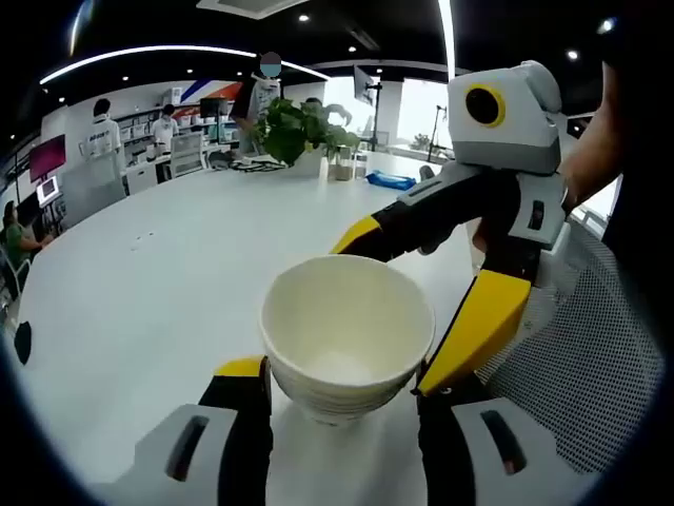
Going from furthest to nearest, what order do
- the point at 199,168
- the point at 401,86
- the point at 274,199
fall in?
the point at 401,86 > the point at 199,168 > the point at 274,199

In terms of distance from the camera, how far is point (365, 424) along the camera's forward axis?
0.138 metres

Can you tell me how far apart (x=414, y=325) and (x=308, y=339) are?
5.2 centimetres

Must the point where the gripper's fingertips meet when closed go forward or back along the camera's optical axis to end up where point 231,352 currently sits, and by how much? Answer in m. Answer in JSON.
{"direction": "forward", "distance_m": 0.057}

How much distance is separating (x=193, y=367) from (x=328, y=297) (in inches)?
6.57

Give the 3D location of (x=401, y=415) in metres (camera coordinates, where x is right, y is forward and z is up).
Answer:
(0.049, 0.144, -0.135)

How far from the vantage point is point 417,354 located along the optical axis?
0.079 m

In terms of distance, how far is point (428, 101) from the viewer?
4194 millimetres

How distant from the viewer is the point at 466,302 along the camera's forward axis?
69 millimetres

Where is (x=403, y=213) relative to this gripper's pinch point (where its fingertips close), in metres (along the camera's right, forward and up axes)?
(0.040, 0.007, 0.074)

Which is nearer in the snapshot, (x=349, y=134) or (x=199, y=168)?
(x=349, y=134)

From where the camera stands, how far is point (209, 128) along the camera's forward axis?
10.341 ft

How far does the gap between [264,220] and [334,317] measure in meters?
0.373

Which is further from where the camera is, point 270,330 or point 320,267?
point 320,267

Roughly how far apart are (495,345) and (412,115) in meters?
5.816

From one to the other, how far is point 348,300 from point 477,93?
0.141 metres

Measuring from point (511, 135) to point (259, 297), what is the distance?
283mm

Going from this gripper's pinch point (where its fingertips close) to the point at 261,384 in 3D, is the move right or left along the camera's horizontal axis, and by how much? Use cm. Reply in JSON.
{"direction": "left", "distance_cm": 2.9}

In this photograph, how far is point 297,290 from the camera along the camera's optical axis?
104mm

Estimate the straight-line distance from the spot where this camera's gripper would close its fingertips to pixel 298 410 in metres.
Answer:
0.086

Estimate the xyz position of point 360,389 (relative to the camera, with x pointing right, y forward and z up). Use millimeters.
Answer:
(6, 62, -44)

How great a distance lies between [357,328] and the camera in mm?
109

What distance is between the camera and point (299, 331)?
10.2 centimetres

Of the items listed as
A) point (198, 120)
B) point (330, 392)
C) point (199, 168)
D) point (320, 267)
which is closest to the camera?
point (330, 392)

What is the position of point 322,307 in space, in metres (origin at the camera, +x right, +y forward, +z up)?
(-0.010, 0.109, -0.027)

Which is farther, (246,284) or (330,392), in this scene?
(246,284)

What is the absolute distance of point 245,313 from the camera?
22.8cm
